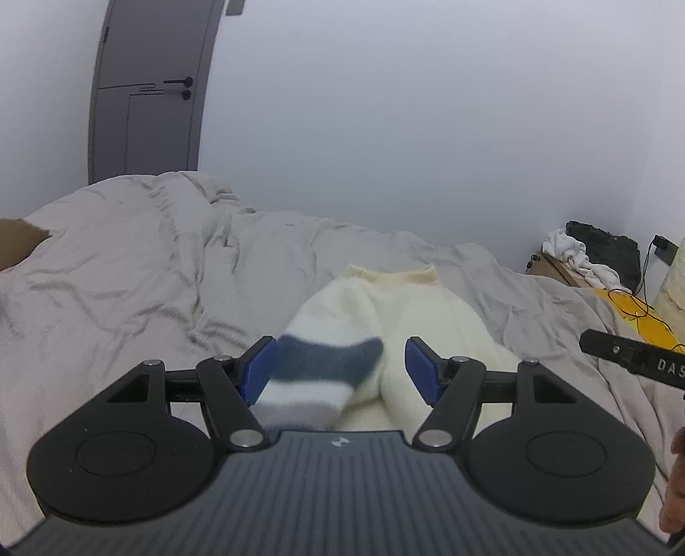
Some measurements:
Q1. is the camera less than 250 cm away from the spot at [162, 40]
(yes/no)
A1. yes

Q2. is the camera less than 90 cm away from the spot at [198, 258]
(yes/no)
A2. yes

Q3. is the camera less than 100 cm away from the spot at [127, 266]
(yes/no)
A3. yes

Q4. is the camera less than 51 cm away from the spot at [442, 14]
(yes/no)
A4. no

